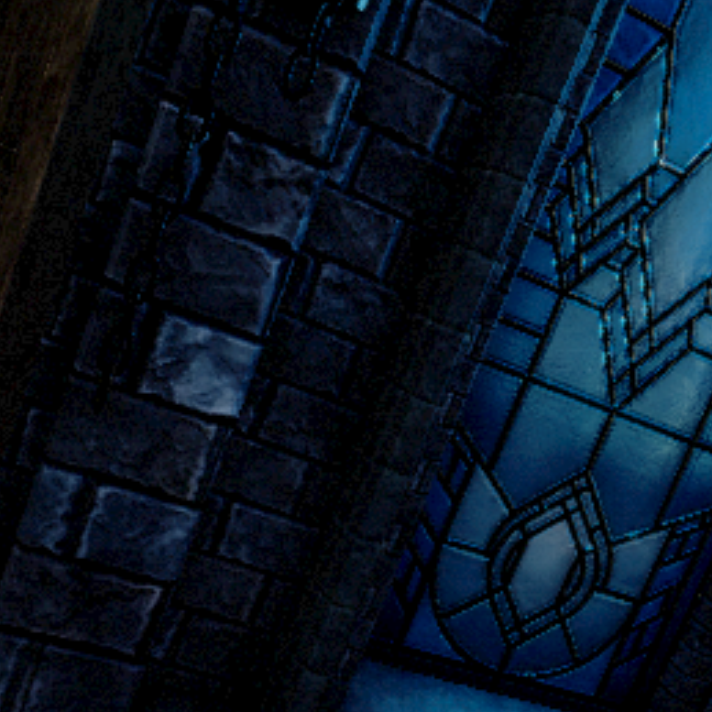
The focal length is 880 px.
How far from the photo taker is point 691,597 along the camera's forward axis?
326 centimetres

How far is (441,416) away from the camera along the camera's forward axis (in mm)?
2500

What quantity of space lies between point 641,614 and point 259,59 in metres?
2.38

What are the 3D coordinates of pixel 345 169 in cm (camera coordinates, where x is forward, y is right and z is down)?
(242, -2, -49)

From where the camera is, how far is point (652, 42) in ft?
9.55

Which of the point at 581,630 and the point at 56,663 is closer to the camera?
the point at 56,663

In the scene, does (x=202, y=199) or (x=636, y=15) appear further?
(x=636, y=15)

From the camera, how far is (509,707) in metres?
3.12

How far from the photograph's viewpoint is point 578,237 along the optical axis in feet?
9.73

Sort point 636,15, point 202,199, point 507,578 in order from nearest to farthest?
point 202,199 < point 636,15 < point 507,578

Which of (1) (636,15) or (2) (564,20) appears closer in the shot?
(2) (564,20)

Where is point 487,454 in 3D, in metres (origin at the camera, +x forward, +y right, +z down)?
(3.03, 0.47, 0.36)

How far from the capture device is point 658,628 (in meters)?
3.25

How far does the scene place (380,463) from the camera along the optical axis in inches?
90.4

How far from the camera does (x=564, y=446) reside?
307 cm

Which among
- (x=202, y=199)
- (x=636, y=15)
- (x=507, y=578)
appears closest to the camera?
(x=202, y=199)

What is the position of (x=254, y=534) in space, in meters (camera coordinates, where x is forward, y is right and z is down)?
(2.53, -0.28, 0.52)

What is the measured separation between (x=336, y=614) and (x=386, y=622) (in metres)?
0.82

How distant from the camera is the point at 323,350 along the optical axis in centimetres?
248

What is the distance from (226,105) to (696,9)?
1645 mm

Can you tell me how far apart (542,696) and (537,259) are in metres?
1.65

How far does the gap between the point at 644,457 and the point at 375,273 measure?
4.40 ft

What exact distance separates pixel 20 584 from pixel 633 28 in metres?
2.50
